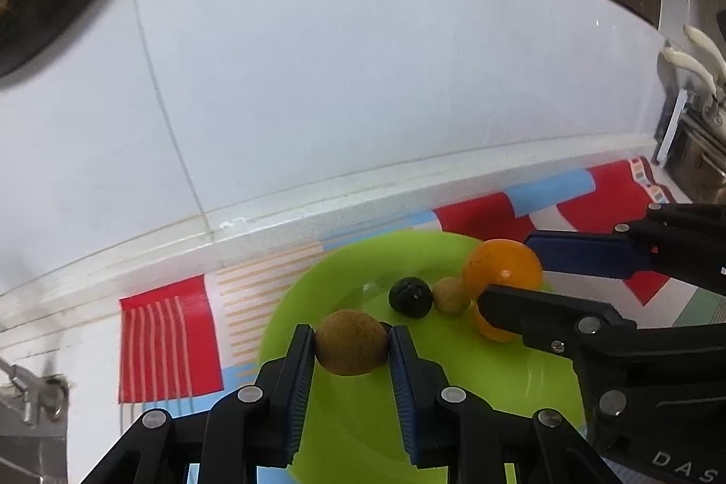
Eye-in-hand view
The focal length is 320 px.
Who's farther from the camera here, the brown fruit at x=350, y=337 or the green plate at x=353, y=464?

The green plate, it's more distant.

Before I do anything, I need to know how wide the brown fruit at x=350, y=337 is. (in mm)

roughly 25 mm

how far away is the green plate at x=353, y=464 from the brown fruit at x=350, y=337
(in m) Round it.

I'd say 0.10 m.

